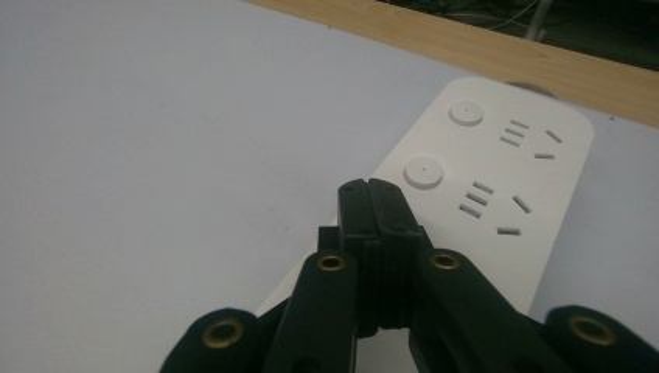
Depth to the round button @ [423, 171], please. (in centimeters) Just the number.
13.2

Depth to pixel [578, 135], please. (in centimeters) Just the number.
14.1

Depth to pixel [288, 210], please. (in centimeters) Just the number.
16.4

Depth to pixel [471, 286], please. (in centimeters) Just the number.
6.3

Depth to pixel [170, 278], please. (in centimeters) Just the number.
14.5

